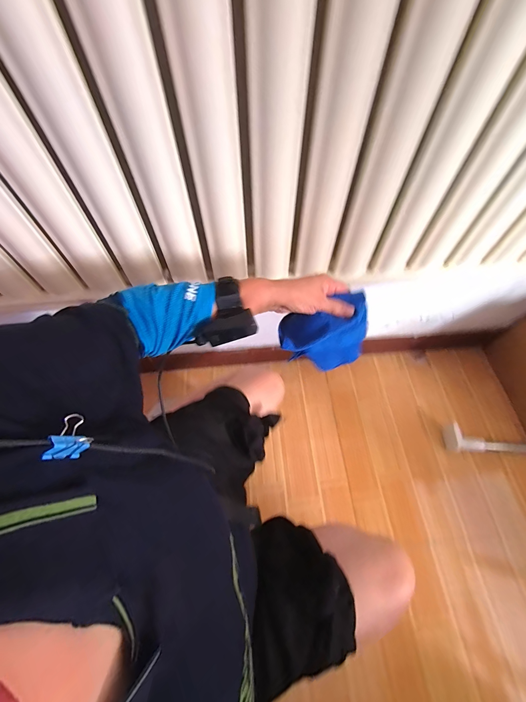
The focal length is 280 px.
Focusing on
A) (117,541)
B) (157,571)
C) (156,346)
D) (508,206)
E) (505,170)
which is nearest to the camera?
(117,541)

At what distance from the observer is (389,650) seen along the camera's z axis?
723 millimetres

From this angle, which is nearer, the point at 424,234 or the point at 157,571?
the point at 157,571

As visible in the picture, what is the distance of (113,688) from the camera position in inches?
6.70

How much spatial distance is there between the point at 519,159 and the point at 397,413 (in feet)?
2.571

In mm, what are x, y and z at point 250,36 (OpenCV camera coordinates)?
(-13, -333, 300)

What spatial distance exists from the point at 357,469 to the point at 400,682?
0.480m

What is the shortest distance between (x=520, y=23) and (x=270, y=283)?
0.386 metres

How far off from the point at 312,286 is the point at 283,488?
2.244 feet

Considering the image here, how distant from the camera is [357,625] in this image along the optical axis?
0.418 m

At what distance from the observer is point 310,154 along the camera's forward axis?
1.335ft

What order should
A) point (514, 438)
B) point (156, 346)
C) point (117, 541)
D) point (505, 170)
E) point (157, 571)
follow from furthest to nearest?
point (514, 438)
point (505, 170)
point (156, 346)
point (157, 571)
point (117, 541)

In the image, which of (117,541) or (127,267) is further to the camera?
(127,267)

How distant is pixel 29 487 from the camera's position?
173 mm

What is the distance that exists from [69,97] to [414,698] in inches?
53.62

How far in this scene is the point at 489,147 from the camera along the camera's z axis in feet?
1.368

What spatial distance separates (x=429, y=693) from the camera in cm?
65.8

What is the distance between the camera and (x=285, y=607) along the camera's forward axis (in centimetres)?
39.5

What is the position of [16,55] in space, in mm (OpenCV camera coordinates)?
(-320, -383, 368)

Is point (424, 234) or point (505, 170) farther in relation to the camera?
point (424, 234)

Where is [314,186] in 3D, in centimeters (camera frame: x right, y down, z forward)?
(8.1, -25.9, 44.5)

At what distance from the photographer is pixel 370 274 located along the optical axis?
24.14 inches

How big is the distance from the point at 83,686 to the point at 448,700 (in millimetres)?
934
